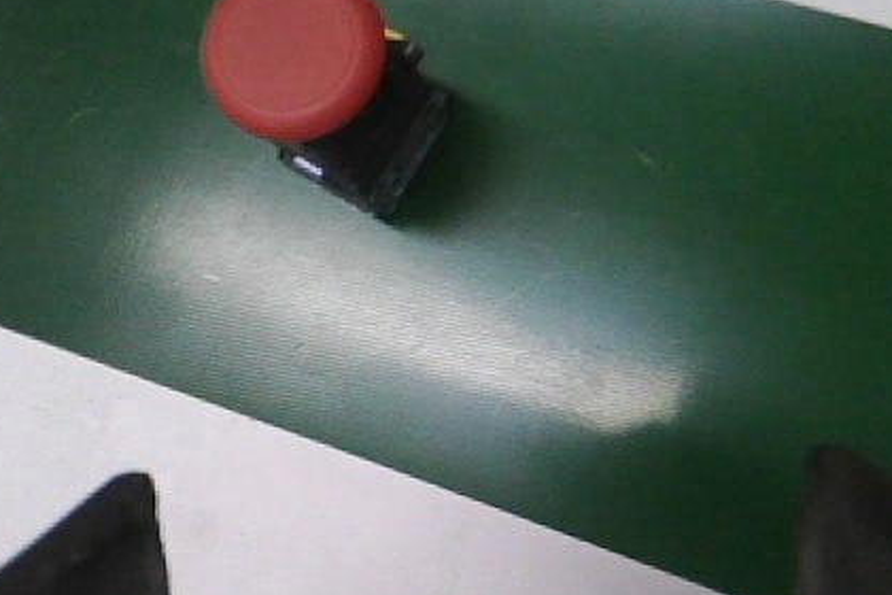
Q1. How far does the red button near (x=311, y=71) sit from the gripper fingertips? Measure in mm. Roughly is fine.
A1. The red button near (x=311, y=71) is 95mm away.

